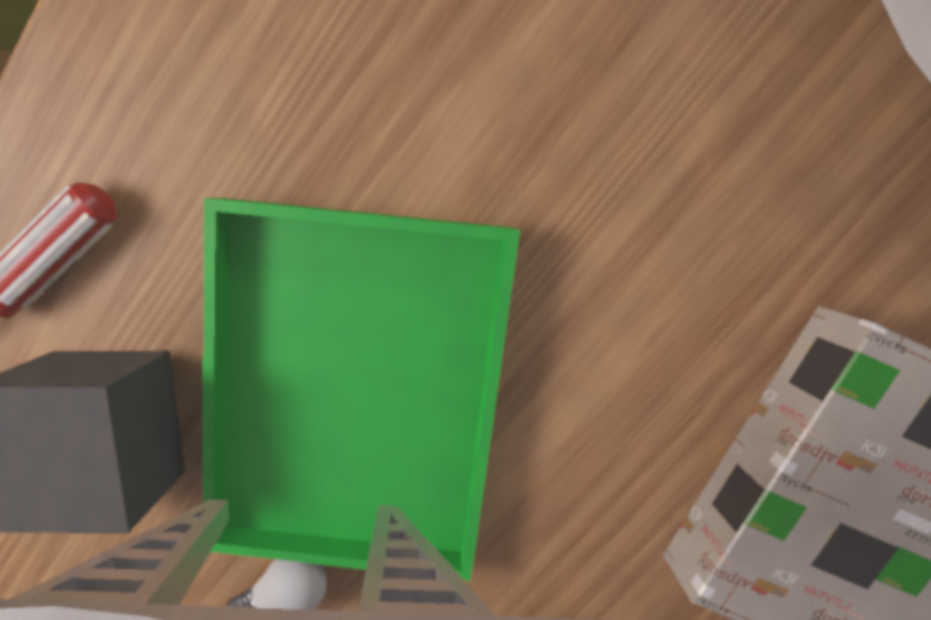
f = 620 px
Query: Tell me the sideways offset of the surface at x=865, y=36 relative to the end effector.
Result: right by 165mm
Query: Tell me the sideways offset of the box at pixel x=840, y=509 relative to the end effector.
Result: right by 164mm
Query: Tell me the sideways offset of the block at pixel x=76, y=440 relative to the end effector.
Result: left by 84mm
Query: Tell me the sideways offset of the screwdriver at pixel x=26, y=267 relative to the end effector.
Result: left by 110mm
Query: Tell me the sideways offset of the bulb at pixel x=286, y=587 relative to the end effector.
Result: left by 26mm
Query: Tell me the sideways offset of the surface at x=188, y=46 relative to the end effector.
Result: left by 53mm
